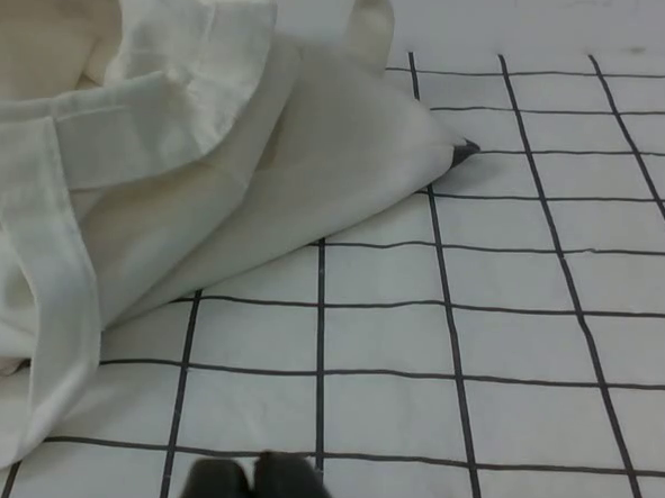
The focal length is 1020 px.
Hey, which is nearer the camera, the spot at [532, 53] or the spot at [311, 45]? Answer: The spot at [311, 45]
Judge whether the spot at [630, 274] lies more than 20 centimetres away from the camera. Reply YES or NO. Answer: YES
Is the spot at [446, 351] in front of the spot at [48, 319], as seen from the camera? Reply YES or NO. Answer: NO
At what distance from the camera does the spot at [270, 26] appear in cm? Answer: 40.9 centimetres
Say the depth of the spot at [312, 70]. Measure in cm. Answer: 45.2 centimetres
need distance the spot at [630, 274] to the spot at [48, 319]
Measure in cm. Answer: 23.2 centimetres
